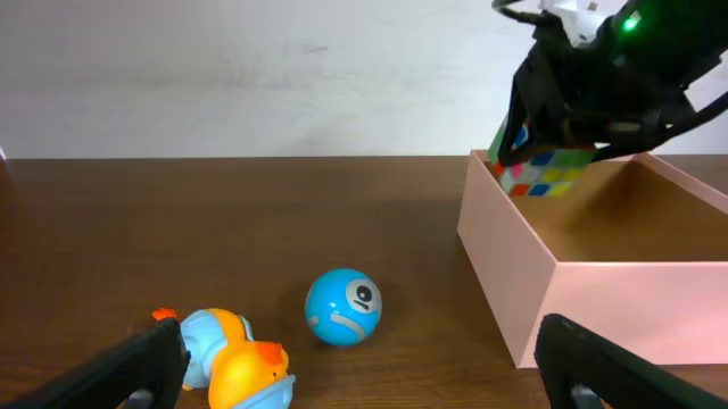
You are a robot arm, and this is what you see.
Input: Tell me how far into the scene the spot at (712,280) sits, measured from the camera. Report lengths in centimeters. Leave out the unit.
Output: 23.7
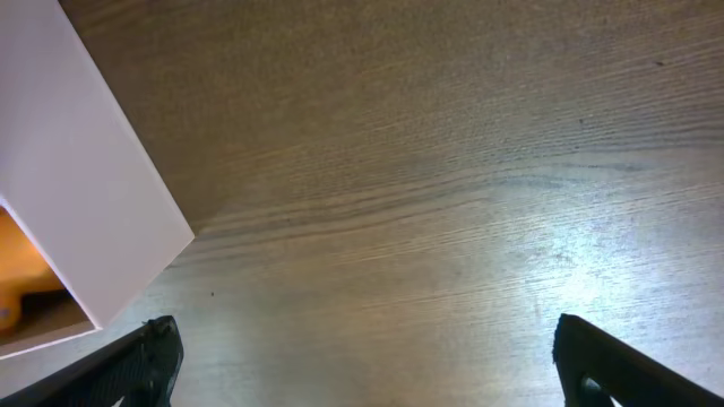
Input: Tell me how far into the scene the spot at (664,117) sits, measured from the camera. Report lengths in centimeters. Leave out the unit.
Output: 22.7
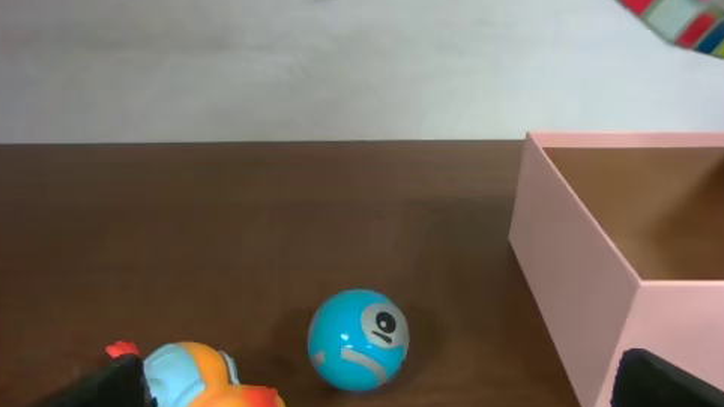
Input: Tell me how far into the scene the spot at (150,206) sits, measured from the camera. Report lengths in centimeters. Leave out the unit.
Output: 48.7
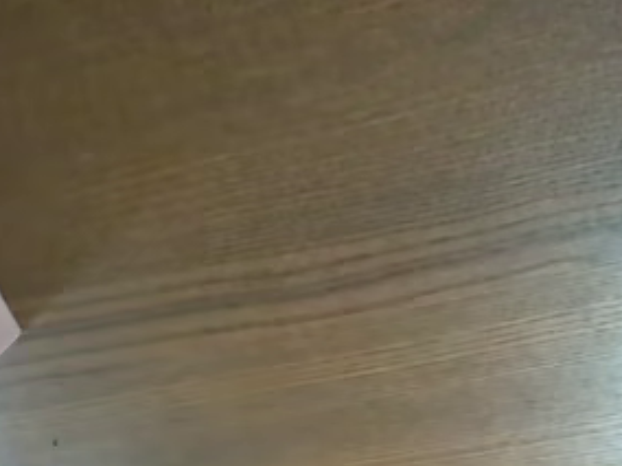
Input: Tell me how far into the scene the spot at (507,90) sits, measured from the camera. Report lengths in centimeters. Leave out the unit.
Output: 23.6
